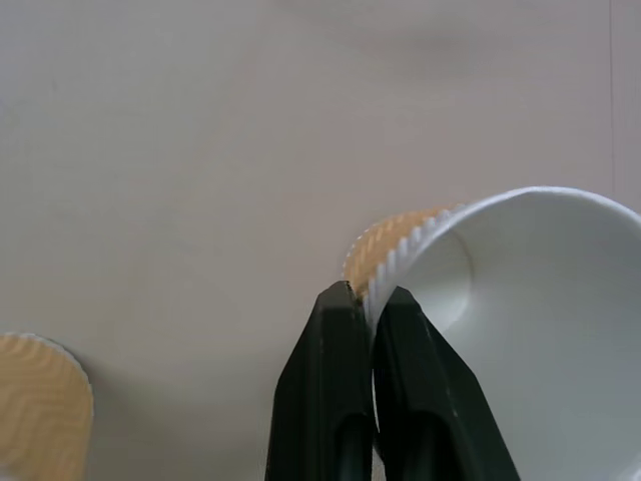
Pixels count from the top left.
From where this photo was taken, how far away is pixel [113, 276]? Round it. 15 cm
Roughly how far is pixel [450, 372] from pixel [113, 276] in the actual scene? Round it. 13 cm
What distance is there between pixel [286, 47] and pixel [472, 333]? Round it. 13 cm
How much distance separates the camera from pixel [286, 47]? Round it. 16 cm
